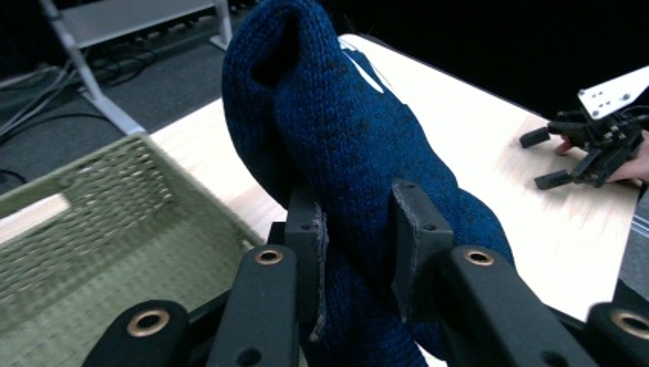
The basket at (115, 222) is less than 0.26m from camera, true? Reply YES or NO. NO
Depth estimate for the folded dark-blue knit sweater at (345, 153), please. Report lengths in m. 0.086
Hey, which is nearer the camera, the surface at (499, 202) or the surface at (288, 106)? surface at (288, 106)
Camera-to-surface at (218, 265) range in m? 0.361
